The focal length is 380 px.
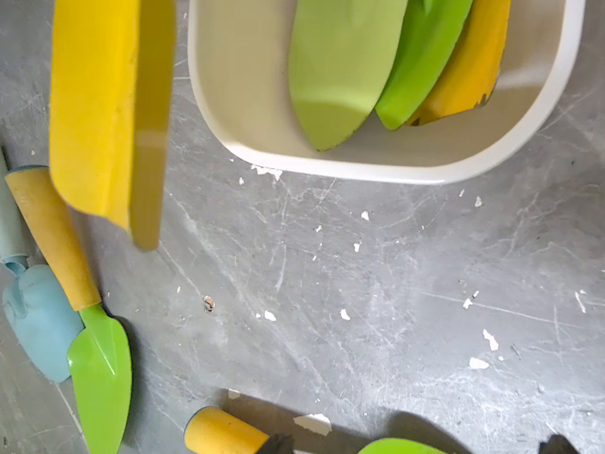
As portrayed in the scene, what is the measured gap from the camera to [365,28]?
188 mm

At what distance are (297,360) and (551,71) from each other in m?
0.202

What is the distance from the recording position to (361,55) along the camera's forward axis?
189 millimetres

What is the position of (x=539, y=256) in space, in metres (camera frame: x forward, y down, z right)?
(0.164, 0.013, 0.114)

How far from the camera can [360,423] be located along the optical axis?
0.730 feet

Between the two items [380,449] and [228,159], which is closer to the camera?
[380,449]

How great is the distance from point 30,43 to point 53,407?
0.284 meters

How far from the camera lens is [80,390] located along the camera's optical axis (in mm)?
352

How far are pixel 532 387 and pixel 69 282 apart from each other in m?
0.324

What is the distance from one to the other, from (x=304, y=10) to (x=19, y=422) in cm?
42.0

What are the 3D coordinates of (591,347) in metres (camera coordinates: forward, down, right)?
(0.151, 0.053, 0.133)

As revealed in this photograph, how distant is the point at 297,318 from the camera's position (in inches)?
9.67

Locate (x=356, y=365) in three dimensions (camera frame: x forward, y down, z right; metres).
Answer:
(0.223, 0.075, 0.033)

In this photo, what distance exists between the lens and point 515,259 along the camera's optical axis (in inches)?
6.71

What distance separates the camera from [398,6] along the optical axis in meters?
0.172

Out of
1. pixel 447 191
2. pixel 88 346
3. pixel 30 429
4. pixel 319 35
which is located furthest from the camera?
pixel 30 429

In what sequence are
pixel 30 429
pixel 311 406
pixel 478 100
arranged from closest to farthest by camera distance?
1. pixel 478 100
2. pixel 311 406
3. pixel 30 429

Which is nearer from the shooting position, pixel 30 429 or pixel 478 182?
pixel 478 182

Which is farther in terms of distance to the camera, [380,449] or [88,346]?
[88,346]

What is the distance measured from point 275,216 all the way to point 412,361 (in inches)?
4.61

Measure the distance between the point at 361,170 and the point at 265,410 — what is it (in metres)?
0.180

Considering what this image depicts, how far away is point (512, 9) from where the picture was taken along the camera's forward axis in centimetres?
16.9

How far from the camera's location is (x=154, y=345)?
0.319 metres
